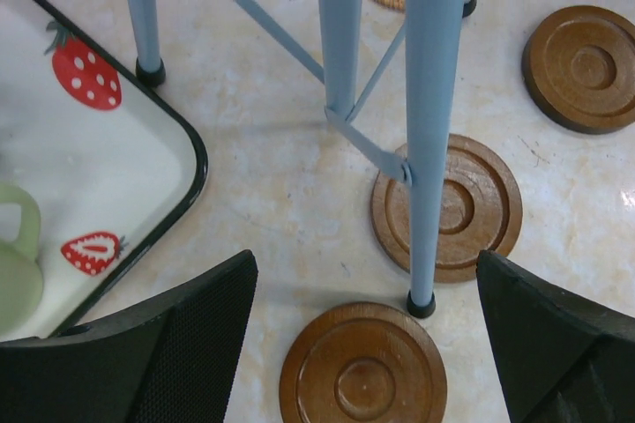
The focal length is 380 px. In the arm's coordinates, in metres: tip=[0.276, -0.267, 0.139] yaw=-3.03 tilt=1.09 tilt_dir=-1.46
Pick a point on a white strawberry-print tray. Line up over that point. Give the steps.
White strawberry-print tray: pixel (93, 144)
Going straight down, the gripper lands at: (363, 278)
Error right in the picture ~ -0.197 m
Error up in the picture ~ 0.093 m
Picture right, in the arm's axes = (cos(yaw), sin(yaw)) = (cos(-3.03), sin(-3.03)) = (-0.994, -0.111)
Picture up, in the arm's axes = (-sin(yaw), cos(yaw)) = (0.111, -0.994)
Move = error right * picture right + error up * picture up = -0.197 * (-0.994, -0.111) + 0.093 * (0.111, -0.994) = (0.206, -0.071) m
Target = tip + move = (0.276, -0.267) + (0.206, -0.071) = (0.482, -0.338) m
Length of the move = sqrt(0.206**2 + (-0.071)**2) = 0.218 m
Lined up before moving (within 0.02 m)? 0.218 >= 0.02, so no
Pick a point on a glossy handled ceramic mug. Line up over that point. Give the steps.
Glossy handled ceramic mug: pixel (12, 270)
Going straight down, the gripper lands at: (363, 278)
Error right in the picture ~ -0.211 m
Error up in the picture ~ 0.000 m
Picture right, in the arm's axes = (cos(yaw), sin(yaw)) = (cos(-3.03), sin(-3.03)) = (-0.994, -0.111)
Picture up, in the arm's axes = (-sin(yaw), cos(yaw)) = (0.111, -0.994)
Move = error right * picture right + error up * picture up = -0.211 * (-0.994, -0.111) + 0.000 * (0.111, -0.994) = (0.210, 0.023) m
Target = tip + move = (0.276, -0.267) + (0.210, 0.023) = (0.486, -0.244) m
Length of the move = sqrt(0.210**2 + 0.023**2) = 0.211 m
Lined up before moving (within 0.02 m)? 0.211 >= 0.02, so no
